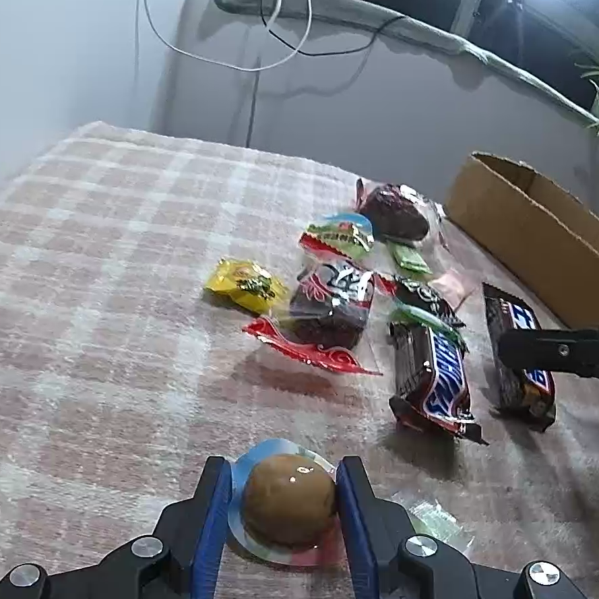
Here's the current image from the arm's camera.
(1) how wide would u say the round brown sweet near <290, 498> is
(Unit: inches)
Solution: about 1.0 inches
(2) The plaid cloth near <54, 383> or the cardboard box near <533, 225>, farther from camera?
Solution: the cardboard box
